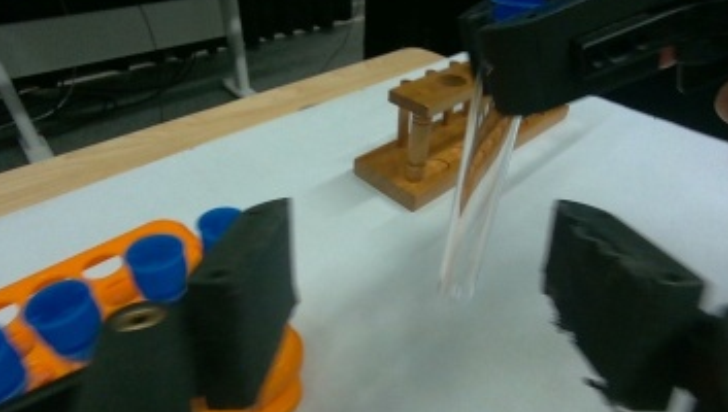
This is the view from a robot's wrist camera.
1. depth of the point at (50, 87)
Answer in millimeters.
1835 mm
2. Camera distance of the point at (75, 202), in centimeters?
33.2 cm
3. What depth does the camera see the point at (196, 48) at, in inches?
84.7 in
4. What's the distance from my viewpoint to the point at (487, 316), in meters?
0.261 m
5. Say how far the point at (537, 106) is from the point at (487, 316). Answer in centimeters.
18.3 cm
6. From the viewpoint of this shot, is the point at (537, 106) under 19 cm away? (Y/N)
Y
